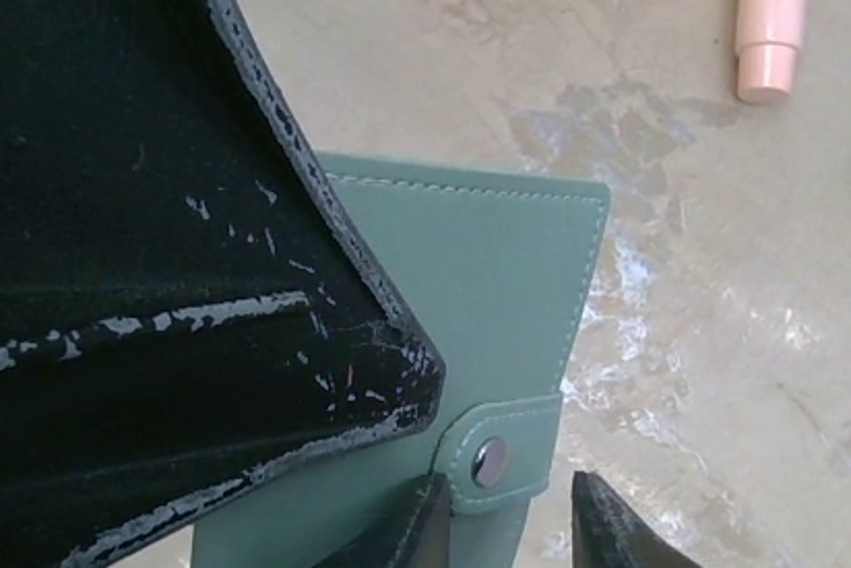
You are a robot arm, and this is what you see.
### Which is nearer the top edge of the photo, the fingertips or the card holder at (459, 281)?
the card holder at (459, 281)

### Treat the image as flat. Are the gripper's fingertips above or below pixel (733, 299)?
below

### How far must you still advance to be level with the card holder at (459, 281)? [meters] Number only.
0.018

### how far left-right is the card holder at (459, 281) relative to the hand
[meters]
left by 0.008

